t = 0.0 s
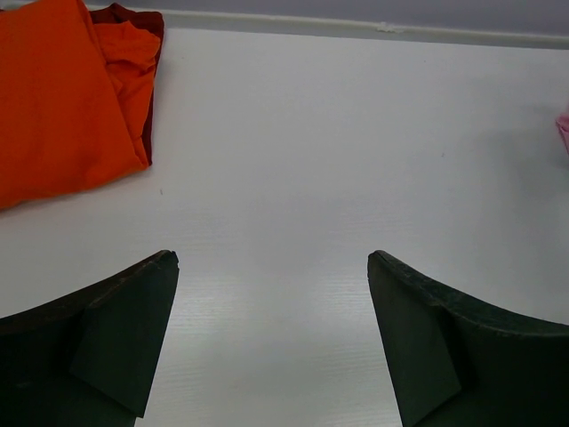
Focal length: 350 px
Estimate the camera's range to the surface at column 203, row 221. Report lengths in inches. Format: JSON {"answer_in": 15.6}
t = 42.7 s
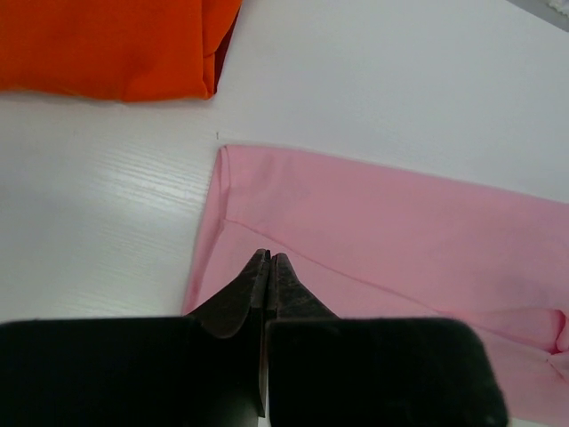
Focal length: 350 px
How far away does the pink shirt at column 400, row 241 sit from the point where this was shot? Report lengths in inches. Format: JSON {"answer_in": 13.4}
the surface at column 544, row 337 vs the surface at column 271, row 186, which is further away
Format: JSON {"answer": "surface at column 544, row 337"}
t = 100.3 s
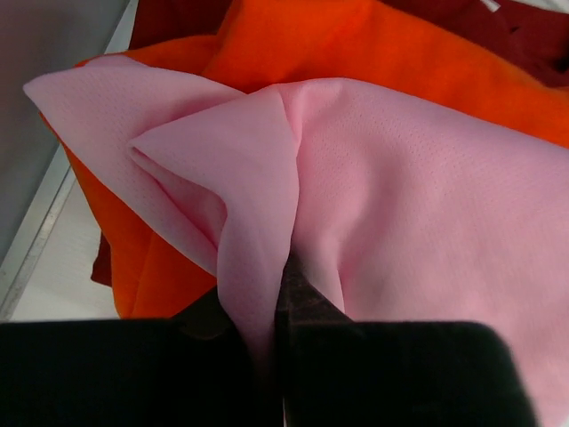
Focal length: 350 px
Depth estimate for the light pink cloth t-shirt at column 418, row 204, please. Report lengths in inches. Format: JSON {"answer_in": 5.1}
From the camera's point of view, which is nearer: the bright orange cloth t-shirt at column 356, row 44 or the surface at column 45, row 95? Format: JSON {"answer": "surface at column 45, row 95"}
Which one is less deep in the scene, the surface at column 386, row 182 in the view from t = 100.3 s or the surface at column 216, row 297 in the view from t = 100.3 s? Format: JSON {"answer": "surface at column 216, row 297 in the view from t = 100.3 s"}
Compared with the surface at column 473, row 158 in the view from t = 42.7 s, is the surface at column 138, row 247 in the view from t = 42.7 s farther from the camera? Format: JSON {"answer": false}
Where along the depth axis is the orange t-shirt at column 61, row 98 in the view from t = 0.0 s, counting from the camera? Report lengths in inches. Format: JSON {"answer_in": 14.0}
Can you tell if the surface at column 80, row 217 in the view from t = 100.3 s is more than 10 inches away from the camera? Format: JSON {"answer": false}
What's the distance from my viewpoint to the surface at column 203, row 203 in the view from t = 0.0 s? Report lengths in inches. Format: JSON {"answer_in": 15.9}
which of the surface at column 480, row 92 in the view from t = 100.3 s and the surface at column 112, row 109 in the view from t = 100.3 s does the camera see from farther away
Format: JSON {"answer": "surface at column 480, row 92 in the view from t = 100.3 s"}
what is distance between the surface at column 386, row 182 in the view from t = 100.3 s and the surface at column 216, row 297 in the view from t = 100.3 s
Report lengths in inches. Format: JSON {"answer_in": 2.9}
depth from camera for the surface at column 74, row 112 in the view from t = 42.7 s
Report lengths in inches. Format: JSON {"answer_in": 11.0}
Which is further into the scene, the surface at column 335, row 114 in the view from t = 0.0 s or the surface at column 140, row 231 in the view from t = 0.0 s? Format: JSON {"answer": "surface at column 335, row 114 in the view from t = 0.0 s"}
